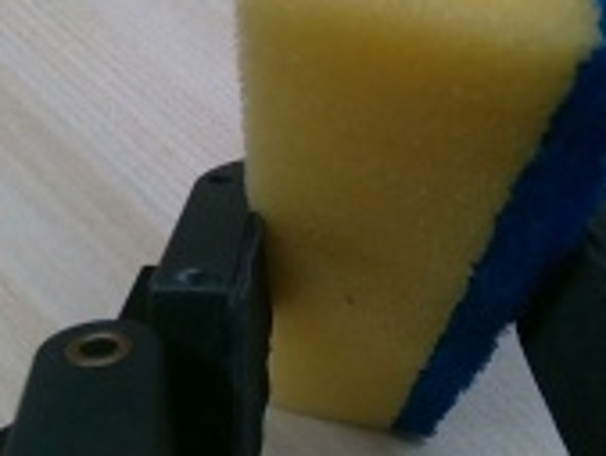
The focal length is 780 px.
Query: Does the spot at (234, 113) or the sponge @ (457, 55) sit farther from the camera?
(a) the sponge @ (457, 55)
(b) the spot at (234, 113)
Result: (b)
